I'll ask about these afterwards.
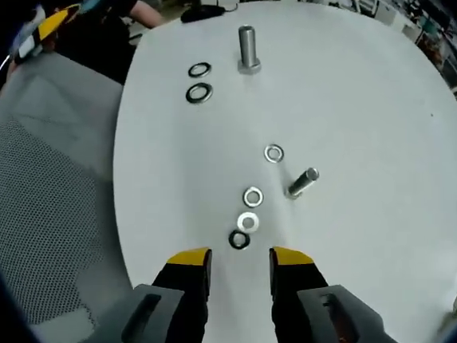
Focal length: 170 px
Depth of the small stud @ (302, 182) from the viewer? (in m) 0.104 metres.
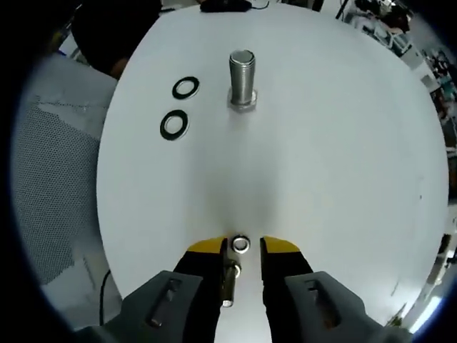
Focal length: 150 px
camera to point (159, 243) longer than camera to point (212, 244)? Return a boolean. True
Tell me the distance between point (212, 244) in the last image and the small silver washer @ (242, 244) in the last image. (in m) 0.055 metres.
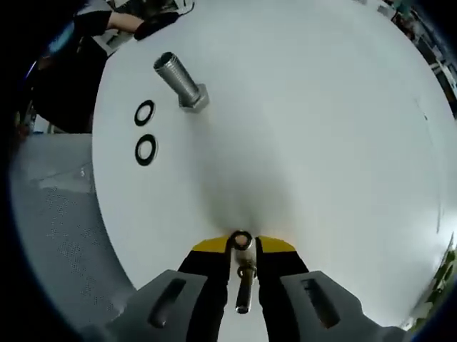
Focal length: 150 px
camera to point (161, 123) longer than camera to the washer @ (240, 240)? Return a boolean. True
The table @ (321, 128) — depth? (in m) 0.123 metres.
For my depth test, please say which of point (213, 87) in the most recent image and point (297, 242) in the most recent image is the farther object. Point (213, 87) in the most recent image.
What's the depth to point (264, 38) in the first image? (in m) 0.220 metres.
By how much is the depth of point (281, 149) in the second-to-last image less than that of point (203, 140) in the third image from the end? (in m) 0.032 metres.
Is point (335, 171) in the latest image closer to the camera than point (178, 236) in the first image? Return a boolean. True
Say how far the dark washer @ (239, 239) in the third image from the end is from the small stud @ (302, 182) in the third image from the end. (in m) 0.078 metres.
